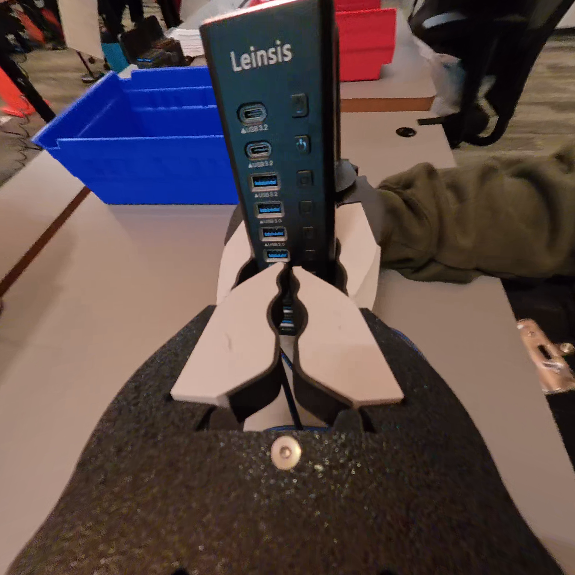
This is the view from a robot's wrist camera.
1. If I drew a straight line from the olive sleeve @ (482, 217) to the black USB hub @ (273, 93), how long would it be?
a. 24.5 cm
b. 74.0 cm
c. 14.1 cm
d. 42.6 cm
a
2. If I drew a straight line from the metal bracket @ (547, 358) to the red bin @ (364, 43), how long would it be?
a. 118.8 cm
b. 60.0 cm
b
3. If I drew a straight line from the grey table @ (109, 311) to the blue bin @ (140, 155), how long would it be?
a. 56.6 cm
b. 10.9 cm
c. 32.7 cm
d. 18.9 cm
d
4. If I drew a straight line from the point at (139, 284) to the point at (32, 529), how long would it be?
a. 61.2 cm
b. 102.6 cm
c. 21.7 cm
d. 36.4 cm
c
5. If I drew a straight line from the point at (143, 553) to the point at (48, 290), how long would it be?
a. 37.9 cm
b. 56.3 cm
a
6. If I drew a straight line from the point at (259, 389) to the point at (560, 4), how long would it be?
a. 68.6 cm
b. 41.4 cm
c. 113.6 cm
c
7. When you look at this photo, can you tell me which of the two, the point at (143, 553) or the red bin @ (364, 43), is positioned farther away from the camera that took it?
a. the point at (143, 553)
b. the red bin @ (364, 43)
b
